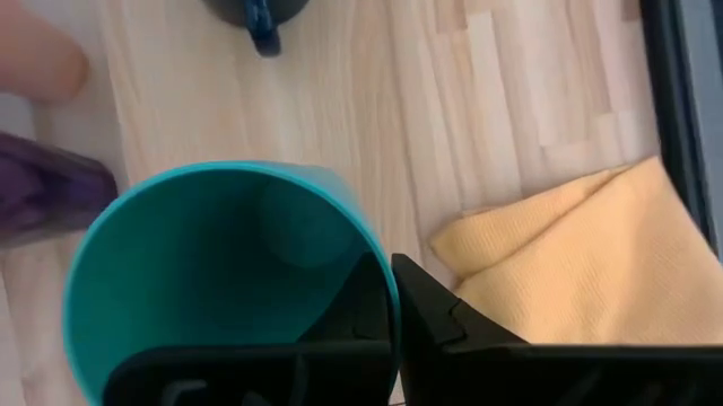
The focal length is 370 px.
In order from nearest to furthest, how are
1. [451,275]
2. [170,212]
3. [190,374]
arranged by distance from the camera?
[190,374] → [170,212] → [451,275]

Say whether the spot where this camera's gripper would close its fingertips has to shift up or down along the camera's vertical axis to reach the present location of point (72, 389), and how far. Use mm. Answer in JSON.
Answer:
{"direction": "down", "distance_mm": 133}

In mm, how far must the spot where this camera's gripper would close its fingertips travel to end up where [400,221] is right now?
201

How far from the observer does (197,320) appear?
4.86 inches

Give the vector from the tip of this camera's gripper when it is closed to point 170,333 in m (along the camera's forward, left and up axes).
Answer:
(0.002, 0.068, -0.021)

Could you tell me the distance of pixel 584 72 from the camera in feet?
1.05

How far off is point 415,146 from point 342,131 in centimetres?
6.6

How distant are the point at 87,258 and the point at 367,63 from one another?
0.26 meters

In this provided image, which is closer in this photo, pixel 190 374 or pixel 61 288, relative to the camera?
pixel 190 374

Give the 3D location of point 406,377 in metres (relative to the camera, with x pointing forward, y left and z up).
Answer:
(0.086, -0.011, -0.040)

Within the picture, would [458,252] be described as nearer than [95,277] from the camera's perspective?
No

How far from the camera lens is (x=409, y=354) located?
3.19 inches

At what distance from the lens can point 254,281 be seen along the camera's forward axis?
0.531 ft

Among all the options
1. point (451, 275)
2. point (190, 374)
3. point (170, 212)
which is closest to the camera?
point (190, 374)

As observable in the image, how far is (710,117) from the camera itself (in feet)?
1.02

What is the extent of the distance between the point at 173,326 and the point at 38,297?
0.914 ft

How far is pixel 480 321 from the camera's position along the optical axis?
0.07 metres

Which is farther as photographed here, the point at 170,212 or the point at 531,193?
the point at 531,193

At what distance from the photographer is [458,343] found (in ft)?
0.19

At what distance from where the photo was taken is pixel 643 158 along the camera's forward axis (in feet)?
1.06

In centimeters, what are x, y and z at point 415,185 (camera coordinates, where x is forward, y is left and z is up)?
(31.1, -4.8, 1.7)

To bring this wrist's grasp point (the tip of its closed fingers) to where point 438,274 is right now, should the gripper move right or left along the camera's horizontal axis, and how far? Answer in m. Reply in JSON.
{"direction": "right", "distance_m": 0.055}

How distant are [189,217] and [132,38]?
0.721 feet

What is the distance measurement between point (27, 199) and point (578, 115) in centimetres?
40.7

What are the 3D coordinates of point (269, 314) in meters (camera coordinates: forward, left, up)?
(0.147, 0.036, -0.044)

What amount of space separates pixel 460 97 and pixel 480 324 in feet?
0.92

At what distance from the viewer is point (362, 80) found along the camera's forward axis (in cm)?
29.5
